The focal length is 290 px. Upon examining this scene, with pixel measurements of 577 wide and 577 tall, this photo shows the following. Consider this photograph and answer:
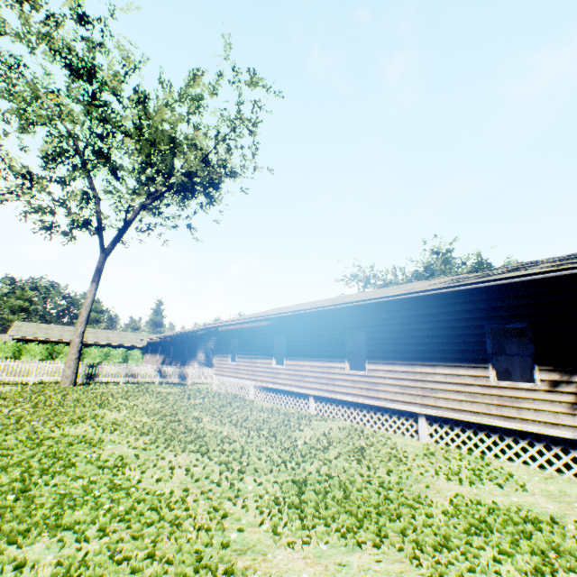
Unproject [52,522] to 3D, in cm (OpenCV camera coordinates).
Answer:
(-296, 294, 362)

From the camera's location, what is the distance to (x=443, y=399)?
28.2 feet

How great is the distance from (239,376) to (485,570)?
51.5ft

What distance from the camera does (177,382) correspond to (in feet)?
82.2

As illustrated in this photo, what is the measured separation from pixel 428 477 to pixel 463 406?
296cm

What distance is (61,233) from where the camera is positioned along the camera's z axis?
60.0ft

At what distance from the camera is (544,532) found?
3.97 m

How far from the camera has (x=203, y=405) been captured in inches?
501

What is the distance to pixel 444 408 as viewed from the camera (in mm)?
8516

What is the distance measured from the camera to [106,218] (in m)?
25.0

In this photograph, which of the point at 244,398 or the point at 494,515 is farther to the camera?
the point at 244,398

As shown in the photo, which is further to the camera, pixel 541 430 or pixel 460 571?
pixel 541 430

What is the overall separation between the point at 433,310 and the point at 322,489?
21.5 feet

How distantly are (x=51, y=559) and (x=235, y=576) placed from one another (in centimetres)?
196

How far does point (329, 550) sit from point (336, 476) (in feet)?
7.34

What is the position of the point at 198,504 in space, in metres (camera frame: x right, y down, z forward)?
(-1.36, 3.28, 4.38)

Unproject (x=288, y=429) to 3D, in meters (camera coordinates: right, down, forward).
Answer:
(-0.01, 4.54, 9.29)

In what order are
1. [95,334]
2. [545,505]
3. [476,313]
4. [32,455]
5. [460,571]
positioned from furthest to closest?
[95,334] → [476,313] → [32,455] → [545,505] → [460,571]

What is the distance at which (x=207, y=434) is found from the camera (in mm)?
8203

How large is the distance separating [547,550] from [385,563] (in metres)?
2.17

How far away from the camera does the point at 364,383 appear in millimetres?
10781

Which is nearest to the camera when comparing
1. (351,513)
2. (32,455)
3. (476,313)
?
(351,513)

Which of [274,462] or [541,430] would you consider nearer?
[274,462]
